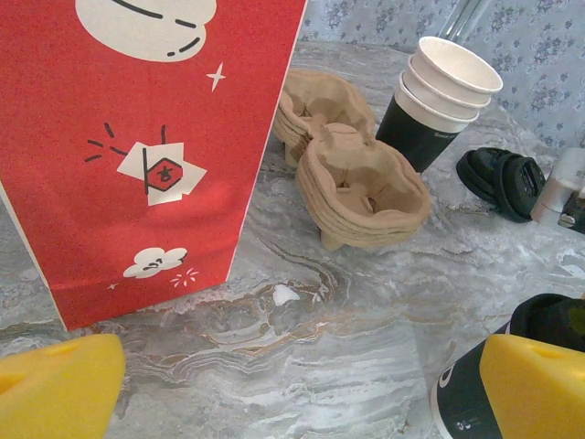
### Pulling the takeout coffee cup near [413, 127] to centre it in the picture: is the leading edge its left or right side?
Left.

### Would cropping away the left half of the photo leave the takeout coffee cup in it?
Yes.

